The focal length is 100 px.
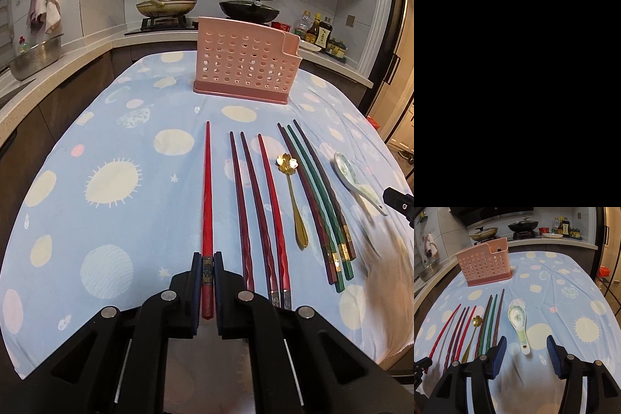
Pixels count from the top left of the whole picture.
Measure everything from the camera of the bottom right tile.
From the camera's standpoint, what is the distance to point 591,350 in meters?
0.133

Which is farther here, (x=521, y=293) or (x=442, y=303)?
(x=442, y=303)

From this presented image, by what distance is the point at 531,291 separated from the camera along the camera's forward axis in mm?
269

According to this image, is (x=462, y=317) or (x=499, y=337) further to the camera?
(x=462, y=317)

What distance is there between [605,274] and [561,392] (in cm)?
147.3

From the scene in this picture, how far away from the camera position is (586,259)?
0.687m

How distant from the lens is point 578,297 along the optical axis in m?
0.228

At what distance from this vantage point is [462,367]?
0.067 metres

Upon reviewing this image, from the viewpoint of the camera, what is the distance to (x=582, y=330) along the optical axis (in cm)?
16.5

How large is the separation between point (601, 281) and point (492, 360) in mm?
1166

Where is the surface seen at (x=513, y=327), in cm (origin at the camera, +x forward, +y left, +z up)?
(19.9, 0.9, -3.5)

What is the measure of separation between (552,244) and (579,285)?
613mm

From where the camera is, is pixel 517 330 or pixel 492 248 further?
pixel 492 248

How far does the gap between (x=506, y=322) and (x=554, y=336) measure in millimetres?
103

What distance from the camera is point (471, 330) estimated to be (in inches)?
8.29

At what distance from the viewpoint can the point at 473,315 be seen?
24.1 centimetres

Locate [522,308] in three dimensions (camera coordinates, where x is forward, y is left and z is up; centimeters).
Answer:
(21.9, -1.2, 0.4)
